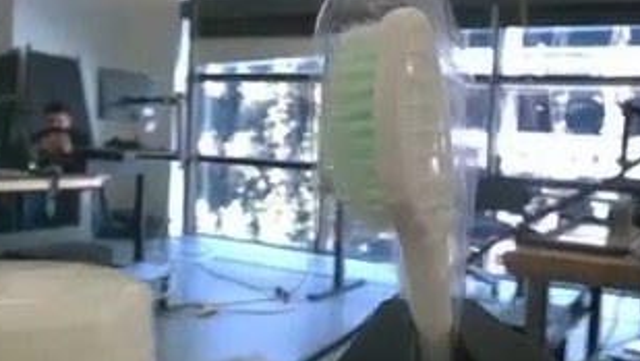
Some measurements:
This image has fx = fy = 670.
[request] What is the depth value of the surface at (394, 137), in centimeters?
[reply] 8.9 cm, roughly.
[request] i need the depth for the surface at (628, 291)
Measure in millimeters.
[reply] It's 1612 mm away.
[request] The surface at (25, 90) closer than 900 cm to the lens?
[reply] Yes.
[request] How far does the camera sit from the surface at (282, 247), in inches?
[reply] About 201.1 in.
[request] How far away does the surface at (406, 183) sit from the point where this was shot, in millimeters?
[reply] 88 mm, roughly.
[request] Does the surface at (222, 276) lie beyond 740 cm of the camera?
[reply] No.
